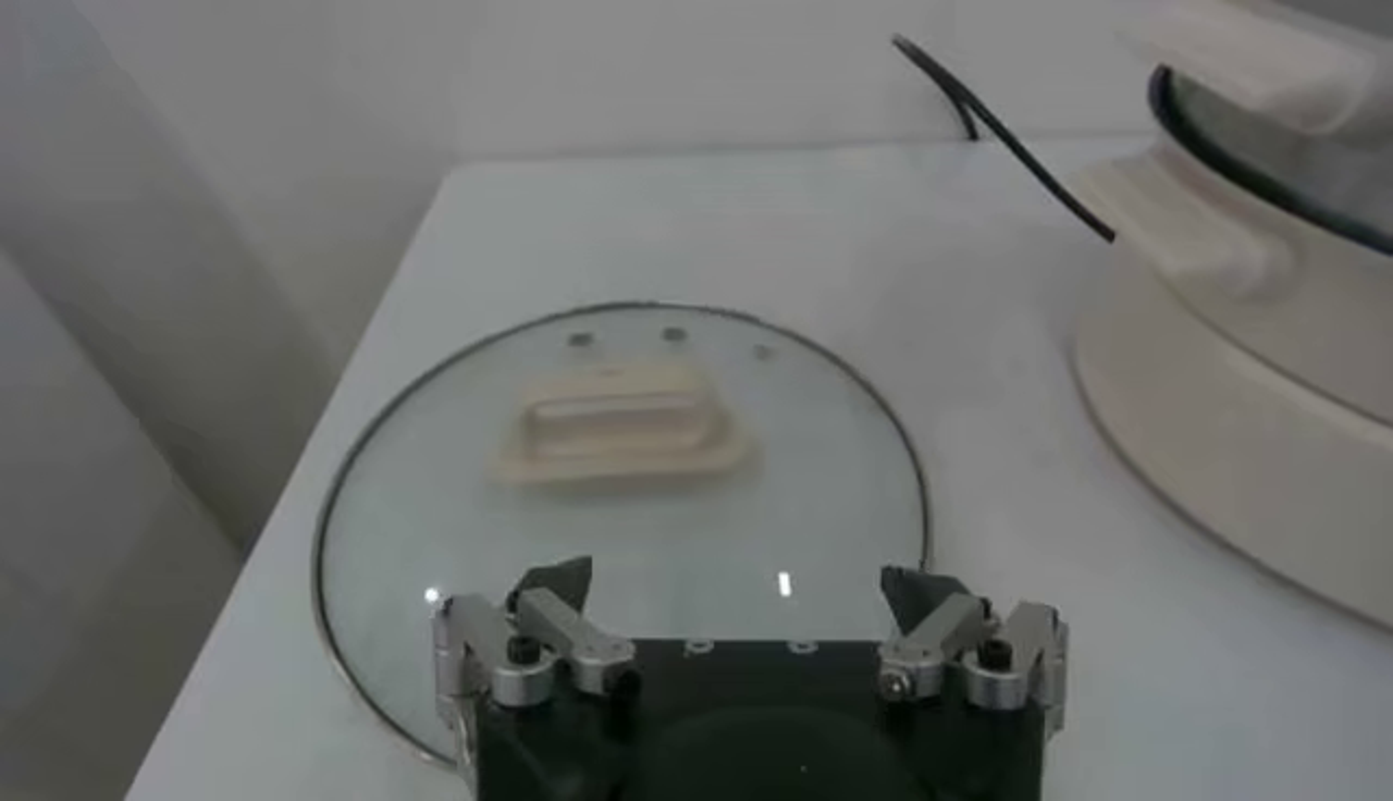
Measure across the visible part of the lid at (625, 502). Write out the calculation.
Physical size: about 28.4 cm
Edges: (316, 589), (899, 426)
Apparent size = sqrt((899 - 316)^2 + (589 - 426)^2) = 605 px
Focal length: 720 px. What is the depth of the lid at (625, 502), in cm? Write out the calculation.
Distance = focal length * physical size / apparent size = 720 * 28.4 / 605 = 33.8 cm
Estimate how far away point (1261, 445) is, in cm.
28.2
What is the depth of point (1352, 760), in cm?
25.2
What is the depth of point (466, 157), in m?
0.609
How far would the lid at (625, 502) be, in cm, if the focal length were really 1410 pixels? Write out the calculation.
Distance = focal length * physical size / apparent size = 1410 * 28.4 / 605 = 66.2 cm
